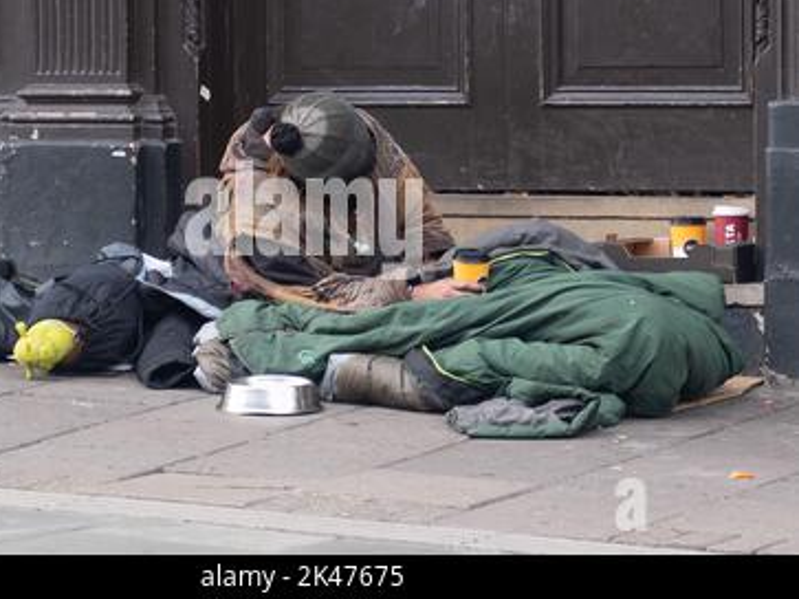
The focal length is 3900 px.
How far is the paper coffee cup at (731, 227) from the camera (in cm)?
1436.5
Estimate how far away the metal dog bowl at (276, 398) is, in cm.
1296.4
